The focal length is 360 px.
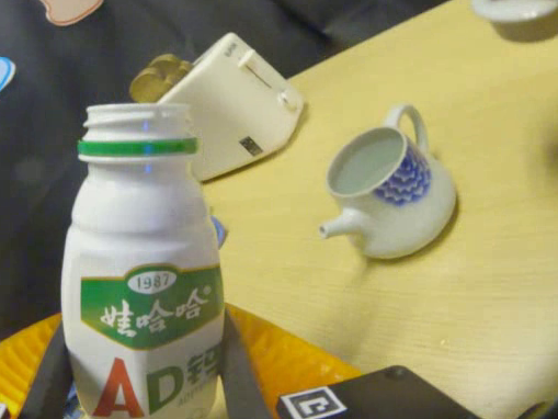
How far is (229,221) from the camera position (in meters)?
0.365

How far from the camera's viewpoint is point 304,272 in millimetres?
241

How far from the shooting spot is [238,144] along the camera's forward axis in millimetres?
423

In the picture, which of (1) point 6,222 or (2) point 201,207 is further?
(1) point 6,222

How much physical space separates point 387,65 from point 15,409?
1.456 ft

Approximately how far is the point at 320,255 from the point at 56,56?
1.725ft

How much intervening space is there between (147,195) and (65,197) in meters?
0.451

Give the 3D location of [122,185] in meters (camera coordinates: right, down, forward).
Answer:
(-0.044, -0.007, 0.092)

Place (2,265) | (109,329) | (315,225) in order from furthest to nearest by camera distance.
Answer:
(2,265), (315,225), (109,329)

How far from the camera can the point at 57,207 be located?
1.449 feet

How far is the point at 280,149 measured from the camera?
0.420 m

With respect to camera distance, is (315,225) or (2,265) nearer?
(315,225)

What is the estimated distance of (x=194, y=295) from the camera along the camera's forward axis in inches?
4.05

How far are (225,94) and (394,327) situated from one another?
32.7 centimetres

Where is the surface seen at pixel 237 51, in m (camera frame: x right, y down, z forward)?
(-0.039, -0.218, 0.391)

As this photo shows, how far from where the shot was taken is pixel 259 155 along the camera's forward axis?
42.7 centimetres

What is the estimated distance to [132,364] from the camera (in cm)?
9.4

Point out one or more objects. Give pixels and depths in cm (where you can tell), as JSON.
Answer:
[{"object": "lidless teapot", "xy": [390, 192]}, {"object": "uncapped bottle", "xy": [143, 285], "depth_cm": 9.1}, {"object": "toaster", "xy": [237, 103], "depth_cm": 38.8}, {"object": "tabletop", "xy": [526, 197]}]
